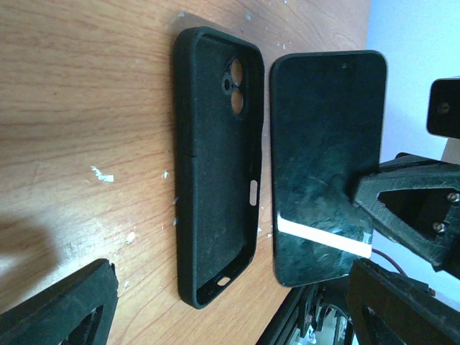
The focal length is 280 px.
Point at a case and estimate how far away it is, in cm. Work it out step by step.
Location: (216, 180)
Opposite edges: (218, 31), (218, 295)
Span in the image = 295 - 31 = 264 px
Real span ≈ 15.3 cm
Depth = focal length · real span / span in the image = 280 · 15.3 / 264 = 16.2 cm
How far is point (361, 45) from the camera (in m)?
0.55
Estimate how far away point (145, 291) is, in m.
0.14
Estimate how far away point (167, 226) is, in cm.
14.2
